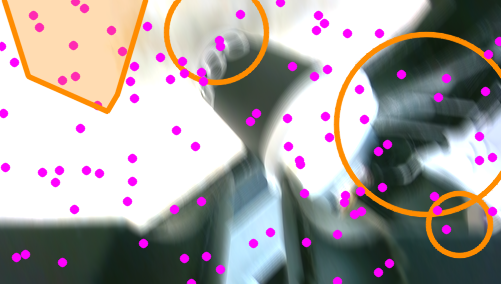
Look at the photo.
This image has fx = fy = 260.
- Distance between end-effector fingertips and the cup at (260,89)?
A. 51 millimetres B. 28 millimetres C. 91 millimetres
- A
